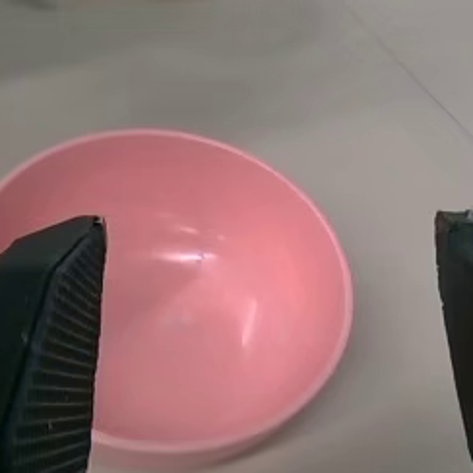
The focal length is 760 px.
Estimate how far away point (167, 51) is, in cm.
42.7
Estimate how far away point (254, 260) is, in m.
0.31
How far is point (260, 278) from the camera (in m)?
0.30
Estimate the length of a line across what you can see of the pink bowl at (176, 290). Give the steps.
Physical size: about 13.1 cm
Endpoints: (52, 149), (289, 418)
Size in pixels = sqrt((289 - 52)^2 + (418 - 149)^2) = 359 px
